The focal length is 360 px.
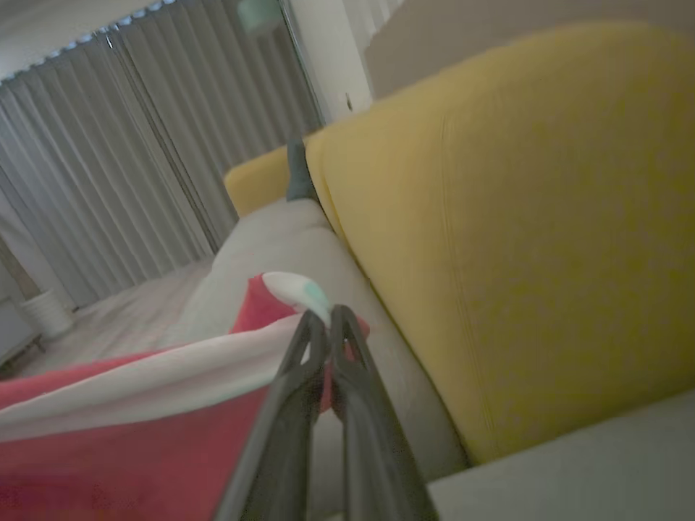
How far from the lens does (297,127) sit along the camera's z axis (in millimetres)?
3413

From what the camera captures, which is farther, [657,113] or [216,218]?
[216,218]

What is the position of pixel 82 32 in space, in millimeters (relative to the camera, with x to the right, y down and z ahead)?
(-2175, -1882, 2856)

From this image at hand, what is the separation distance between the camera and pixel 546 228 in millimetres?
316

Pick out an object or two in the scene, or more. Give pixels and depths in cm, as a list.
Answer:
- yellow backrest (511, 218): 31.3 cm

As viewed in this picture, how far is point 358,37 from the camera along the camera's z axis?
1460 millimetres

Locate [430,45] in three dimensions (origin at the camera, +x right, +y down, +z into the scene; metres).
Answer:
(0.198, -0.516, 0.908)

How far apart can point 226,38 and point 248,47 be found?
0.198m

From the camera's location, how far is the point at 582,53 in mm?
312

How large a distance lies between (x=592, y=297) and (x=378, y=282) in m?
0.449

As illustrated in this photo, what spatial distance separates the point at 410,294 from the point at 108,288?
3955 mm

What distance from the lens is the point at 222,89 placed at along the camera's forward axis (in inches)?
126.91

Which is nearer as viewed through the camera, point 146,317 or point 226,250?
point 226,250

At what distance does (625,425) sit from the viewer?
0.309m

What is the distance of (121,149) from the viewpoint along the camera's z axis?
318.4 cm

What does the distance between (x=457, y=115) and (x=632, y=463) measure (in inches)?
12.29

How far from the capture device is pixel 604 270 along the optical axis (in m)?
0.334

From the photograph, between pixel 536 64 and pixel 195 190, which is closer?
pixel 536 64
